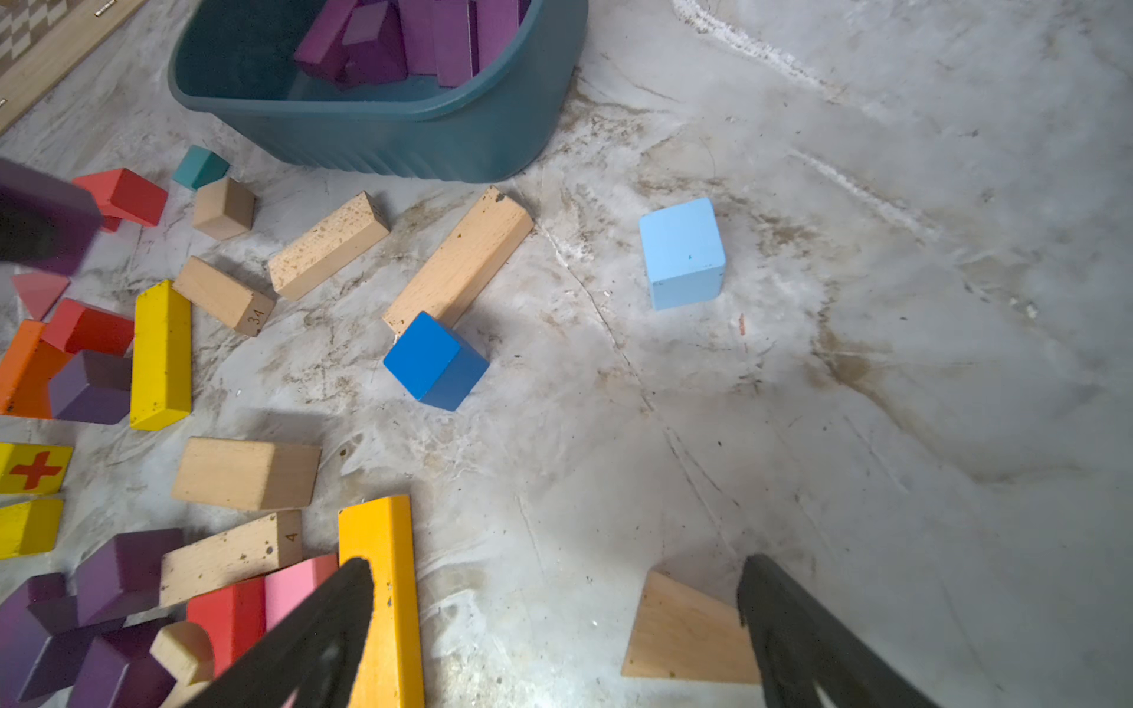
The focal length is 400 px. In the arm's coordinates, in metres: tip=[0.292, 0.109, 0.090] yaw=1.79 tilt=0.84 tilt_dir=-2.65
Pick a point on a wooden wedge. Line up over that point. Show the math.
Wooden wedge: at (681, 632)
Going straight down, the gripper lands at: (611, 546)
Error right in the picture ≈ 0.026 m
Error up in the picture ≈ -0.020 m
Picture right, in the arm's axes = (cos(yaw), sin(yaw)) = (cos(1.79), sin(1.79)) = (-0.217, 0.976)
Picture up, in the arm's axes = (-sin(yaw), cos(yaw)) = (-0.976, -0.217)
Move = error right × picture right + error up × picture up = 0.026 × (-0.217, 0.976) + (-0.020) × (-0.976, -0.217) = (0.014, 0.030) m
Goal = tip + move = (0.292, 0.109) + (0.014, 0.030) = (0.306, 0.139) m
Length of the move = √(0.014² + 0.030²) = 0.033 m
Lined up before moving (within 0.02 m)? 0.033 ≥ 0.02, so no
